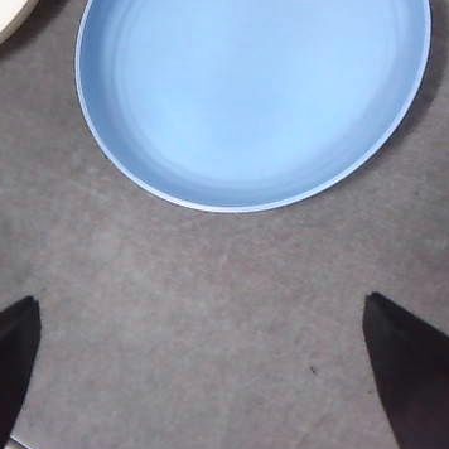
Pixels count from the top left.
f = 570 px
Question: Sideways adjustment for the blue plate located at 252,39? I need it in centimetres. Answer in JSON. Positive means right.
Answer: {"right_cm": 3.0}

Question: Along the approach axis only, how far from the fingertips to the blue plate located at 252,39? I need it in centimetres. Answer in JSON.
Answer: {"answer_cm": 24.3}

